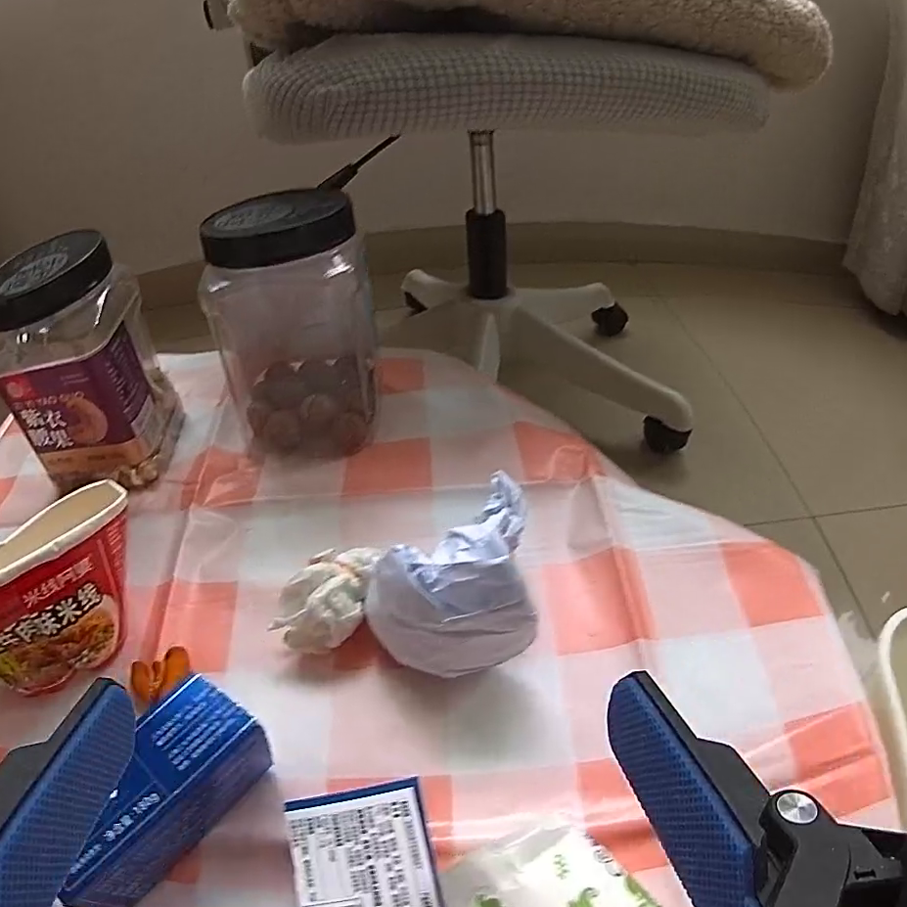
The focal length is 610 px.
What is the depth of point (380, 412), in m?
0.423
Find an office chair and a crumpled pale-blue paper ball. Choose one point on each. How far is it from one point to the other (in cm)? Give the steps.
Office chair: at (502, 77), depth ≈ 31.9 cm
Crumpled pale-blue paper ball: at (450, 601), depth ≈ 24.2 cm
Offset across the image ≈ 33.4 cm
Depth offset = 31.9 - 24.2 = 7.7 cm
Total distance = sqrt(offset across the image^2 + depth offset^2) = sqrt(33.4^2 + 7.7^2) = 34.3 cm
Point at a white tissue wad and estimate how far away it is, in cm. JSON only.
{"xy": [326, 601], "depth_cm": 28.3}
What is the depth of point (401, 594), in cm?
25.4
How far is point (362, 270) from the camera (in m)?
0.346
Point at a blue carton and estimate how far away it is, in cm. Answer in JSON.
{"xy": [189, 792], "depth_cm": 20.1}
